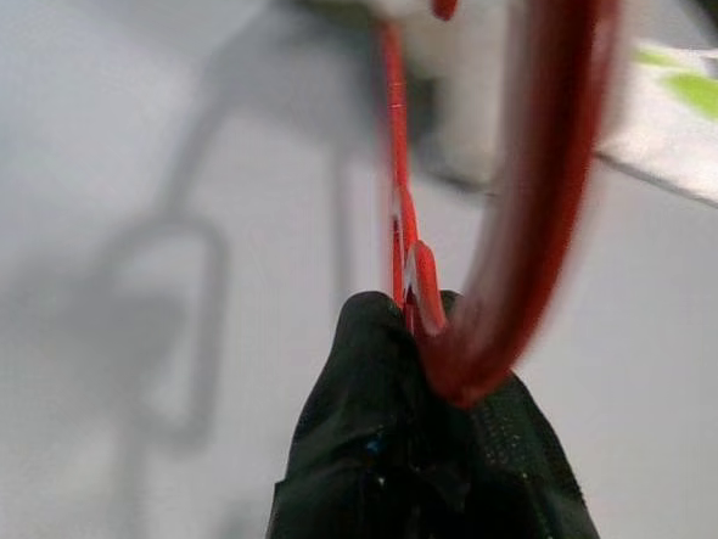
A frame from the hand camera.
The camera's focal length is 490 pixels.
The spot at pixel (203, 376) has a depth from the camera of 15.0 cm.
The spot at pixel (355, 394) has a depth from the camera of 6.6 cm.
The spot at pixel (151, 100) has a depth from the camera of 18.3 cm.
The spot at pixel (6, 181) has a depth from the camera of 15.1 cm.
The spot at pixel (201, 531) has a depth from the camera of 13.3 cm.
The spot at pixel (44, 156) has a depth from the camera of 15.9 cm.
